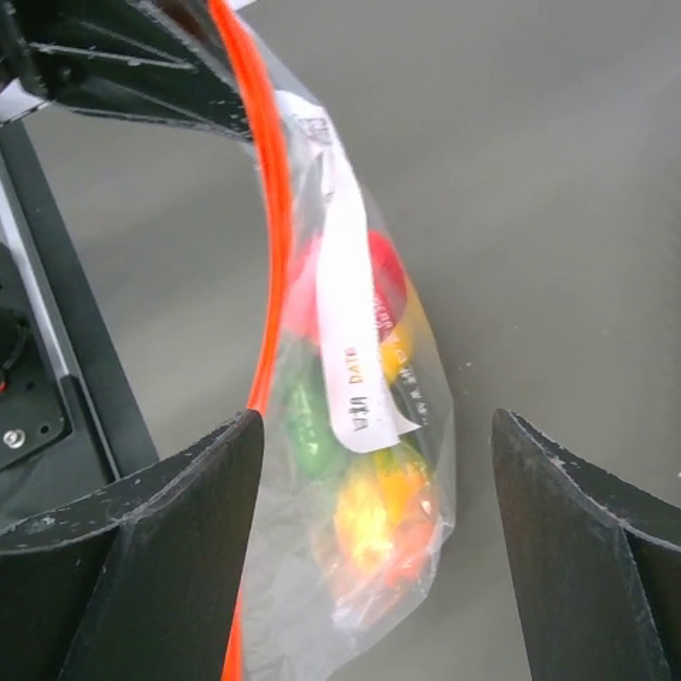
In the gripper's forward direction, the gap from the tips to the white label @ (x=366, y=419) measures 2.6 cm.
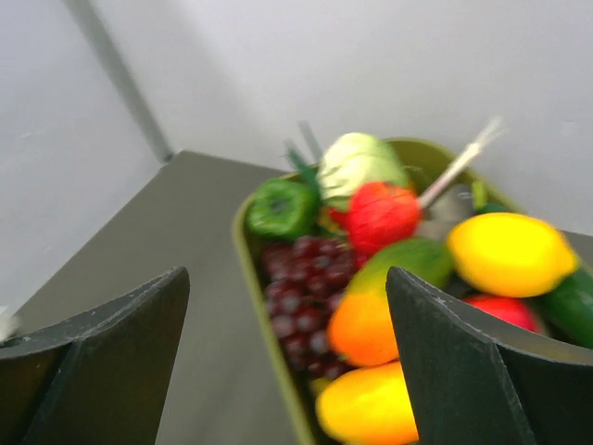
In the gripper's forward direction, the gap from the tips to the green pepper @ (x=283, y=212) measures 19.2 cm.
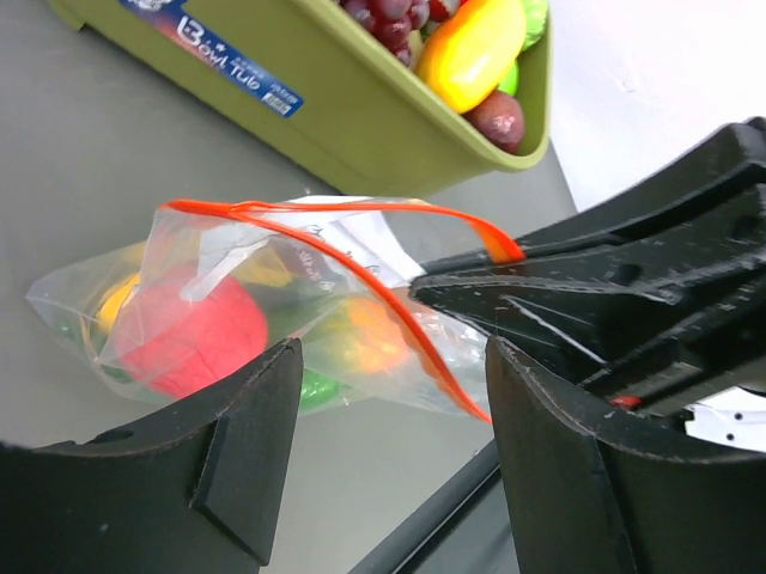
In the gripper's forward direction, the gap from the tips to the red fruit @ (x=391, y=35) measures 20.1 cm.
